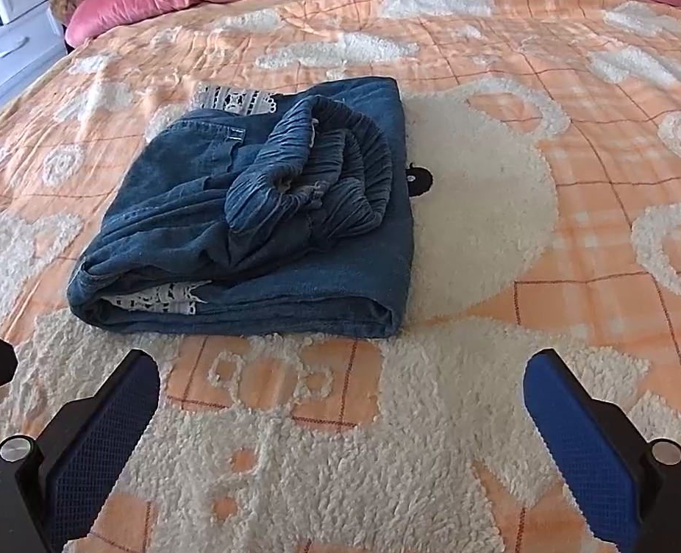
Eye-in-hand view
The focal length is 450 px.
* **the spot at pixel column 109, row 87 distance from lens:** 20 in
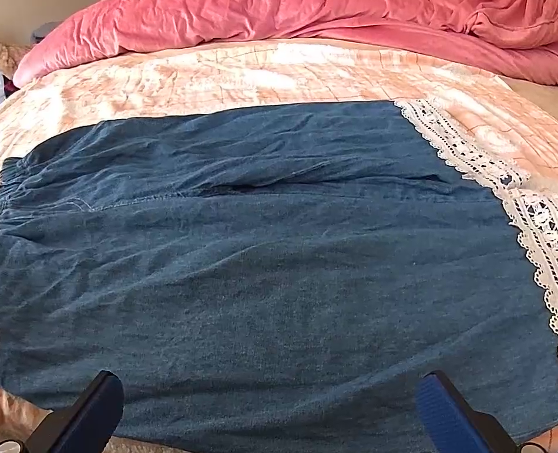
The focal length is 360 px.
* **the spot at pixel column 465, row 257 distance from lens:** 8 in
